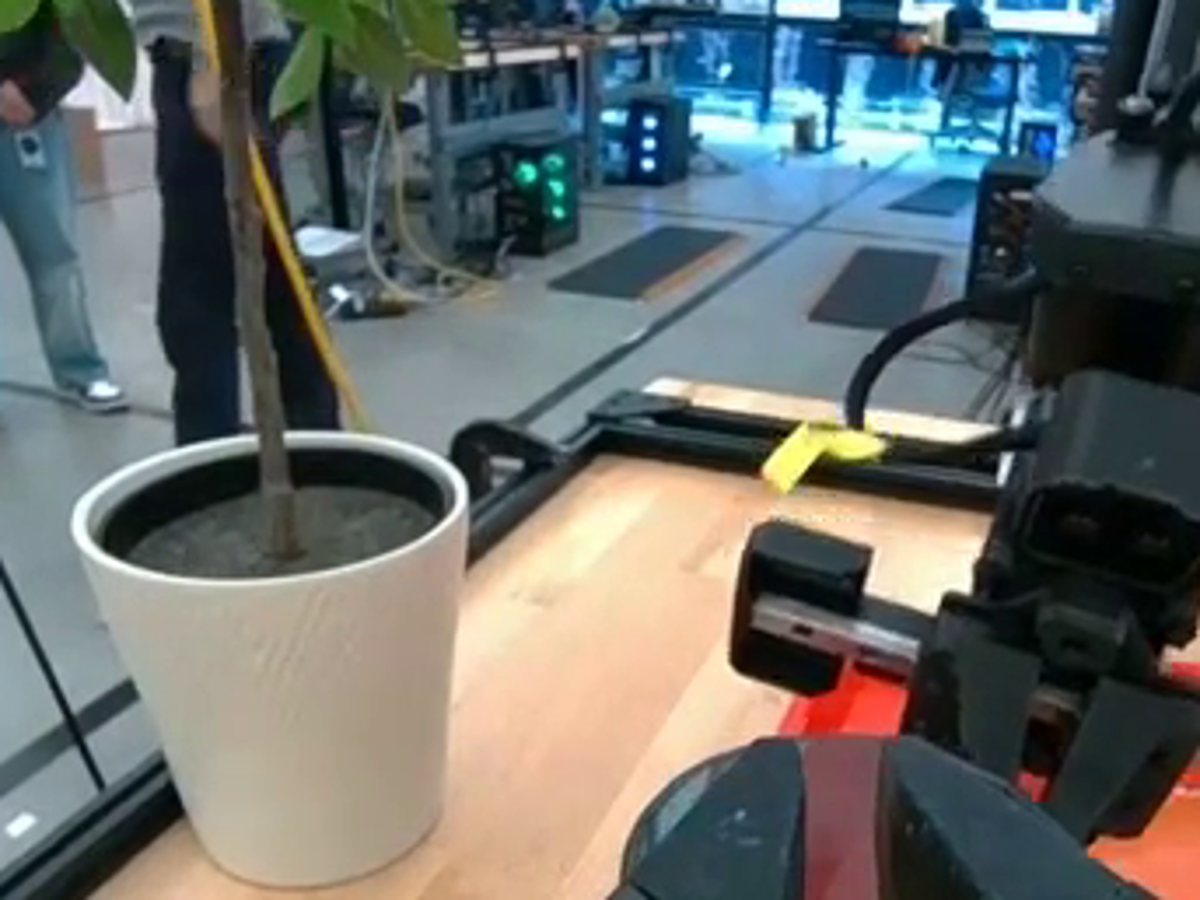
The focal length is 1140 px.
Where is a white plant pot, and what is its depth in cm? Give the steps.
Location: (281, 656)
Opposite edges: (131, 672), (452, 647)
Span in pixels = √((452 − 131)² + (672 − 647)²) = 322 px
Physical span ≈ 10.5 cm
Distance = focal length × physical span / span in pixels = 1140 × 10.5 / 322 = 37.2 cm
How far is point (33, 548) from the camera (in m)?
2.42
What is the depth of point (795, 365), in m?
3.80
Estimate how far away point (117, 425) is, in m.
3.07
